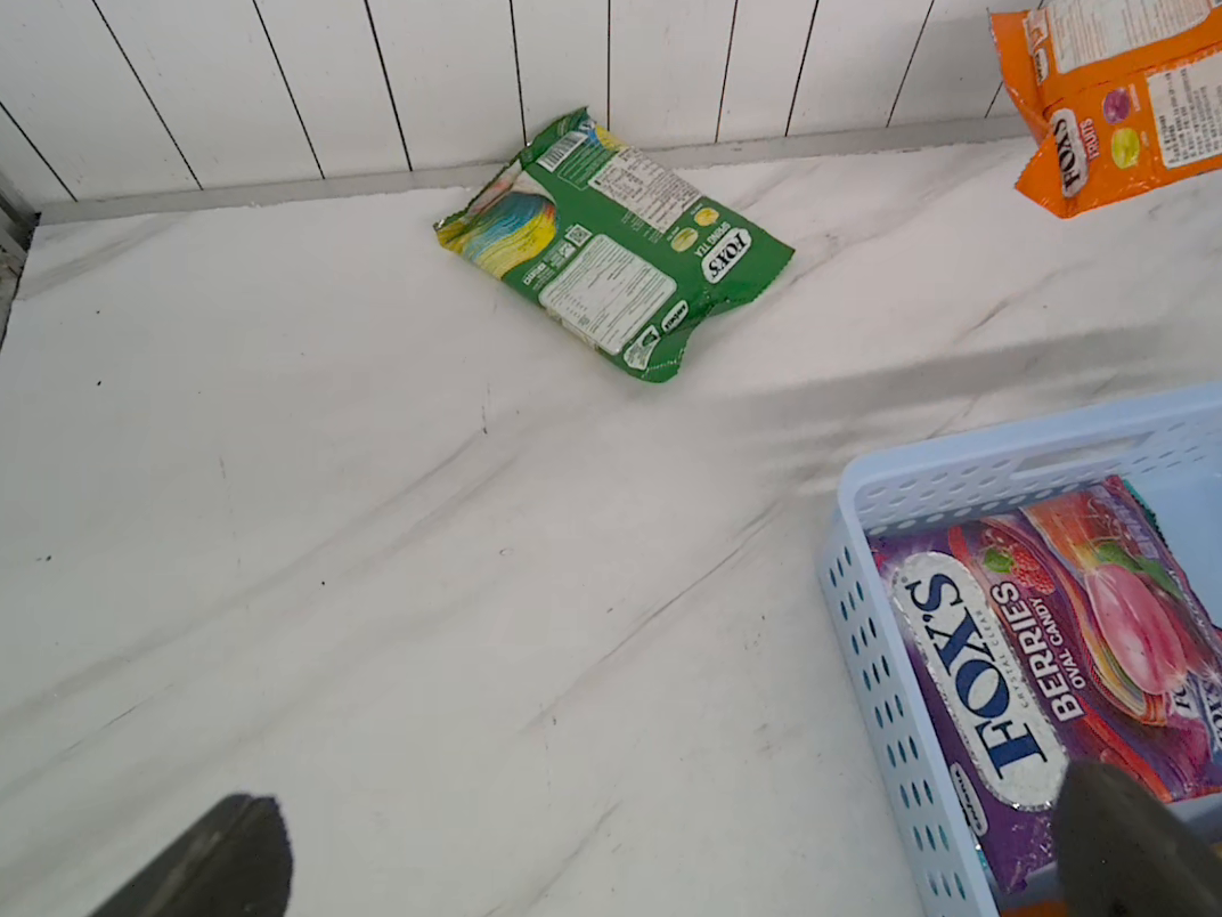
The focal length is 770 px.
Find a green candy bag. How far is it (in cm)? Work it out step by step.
Location: (584, 226)
Edges: (504, 168), (714, 314)
Size in pixels = √((714 - 504)² + (314 - 168)²) = 256 px
Real size ≈ 15.8 cm
Depth = focal length · real size / size in pixels = 770 · 15.8 / 256 = 47.5 cm
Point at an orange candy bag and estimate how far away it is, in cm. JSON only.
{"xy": [1215, 59], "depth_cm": 31.2}
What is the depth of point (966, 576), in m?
0.337
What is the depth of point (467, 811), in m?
0.326
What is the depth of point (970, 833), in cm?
26.5
